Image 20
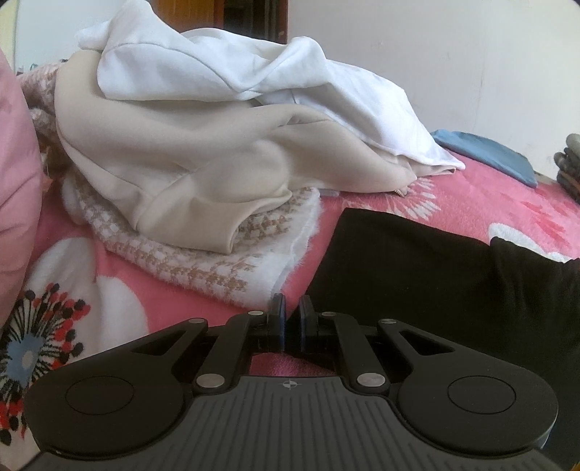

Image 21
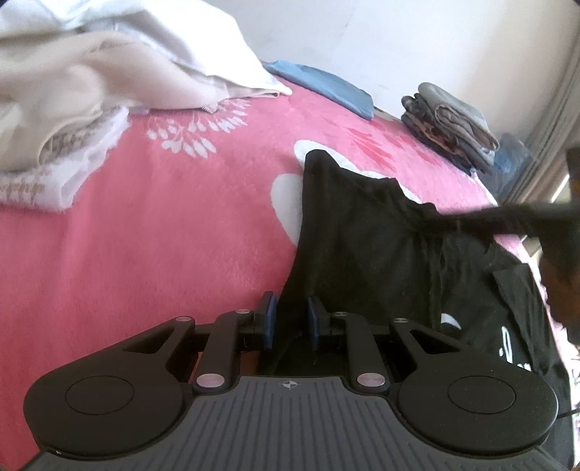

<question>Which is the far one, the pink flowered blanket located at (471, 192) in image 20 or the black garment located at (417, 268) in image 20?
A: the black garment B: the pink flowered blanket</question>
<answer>B</answer>
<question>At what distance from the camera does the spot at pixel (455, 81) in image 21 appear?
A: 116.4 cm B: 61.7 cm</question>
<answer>A</answer>
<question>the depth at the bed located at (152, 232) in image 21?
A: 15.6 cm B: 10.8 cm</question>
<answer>A</answer>
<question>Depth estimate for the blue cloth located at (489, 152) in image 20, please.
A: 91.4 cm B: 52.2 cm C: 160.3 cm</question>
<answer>B</answer>
